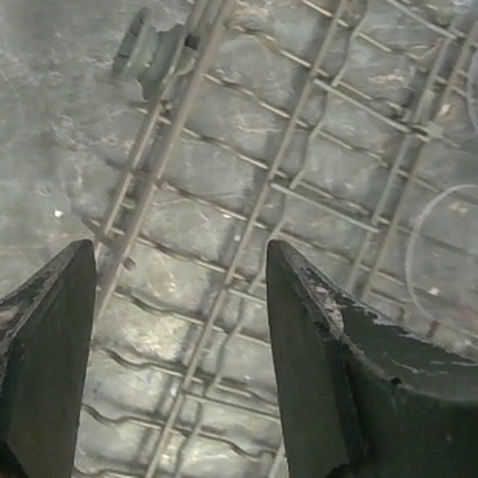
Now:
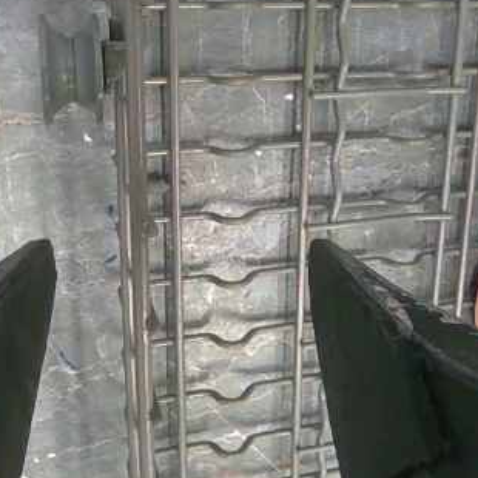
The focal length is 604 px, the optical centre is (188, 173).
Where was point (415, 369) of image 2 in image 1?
on the gripper
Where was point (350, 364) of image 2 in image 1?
on the gripper
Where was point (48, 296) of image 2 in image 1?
on the gripper
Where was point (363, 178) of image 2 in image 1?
hidden
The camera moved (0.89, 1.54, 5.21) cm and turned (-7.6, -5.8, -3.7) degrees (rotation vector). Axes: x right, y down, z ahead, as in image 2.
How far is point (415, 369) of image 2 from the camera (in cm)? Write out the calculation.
Match in image 1: it moves with the camera, so can't triangulate
Depth by eye ≈ 8.1 cm
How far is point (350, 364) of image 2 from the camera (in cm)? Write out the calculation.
Match in image 1: it moves with the camera, so can't triangulate
Depth by eye ≈ 11.1 cm
